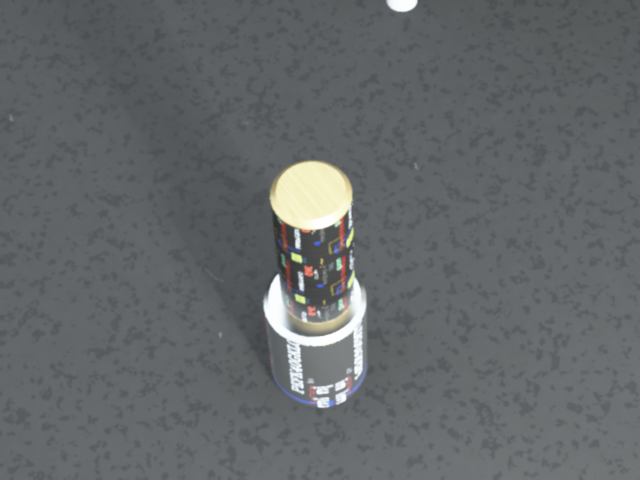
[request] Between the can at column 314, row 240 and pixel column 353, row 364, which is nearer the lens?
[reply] the can at column 314, row 240
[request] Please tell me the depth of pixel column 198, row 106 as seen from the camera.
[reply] 131.2 centimeters
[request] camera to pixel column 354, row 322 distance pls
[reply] 107.1 centimeters
